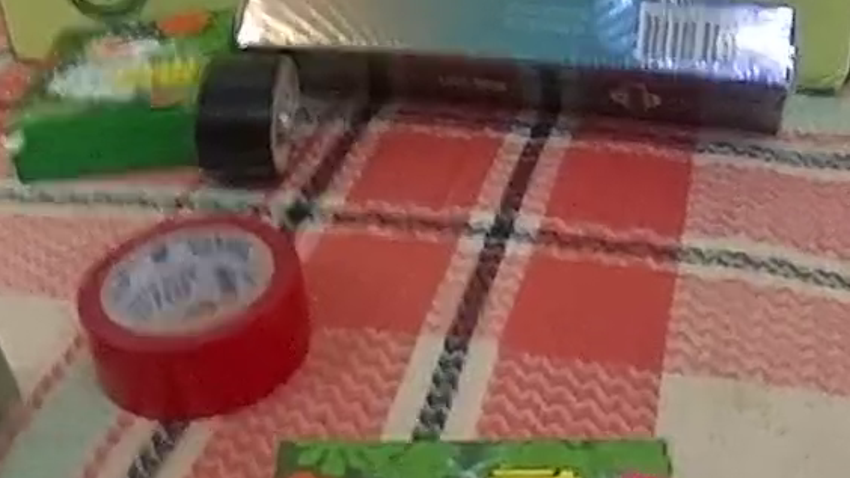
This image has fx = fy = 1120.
- Does moving the red tape roll to the image centre require decreasing its x-coordinate?
- no
- To push the red tape roll aside, should the gripper travel along the left or right part of the frame?
- left
